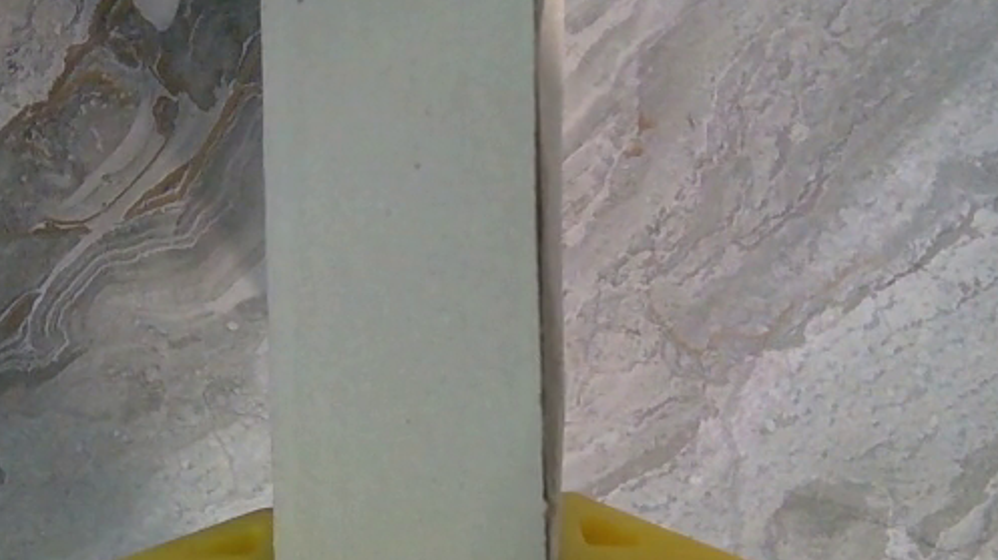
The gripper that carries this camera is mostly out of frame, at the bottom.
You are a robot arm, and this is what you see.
Q: Please give the horizontal and the vertical move that line up the jaws with the paper box at 398,171.
A: Correction is 0.001 m left and 0.049 m up.
Q: How far is the paper box at 398,171 from me, looking through this camera?
A: That's 0.067 m.
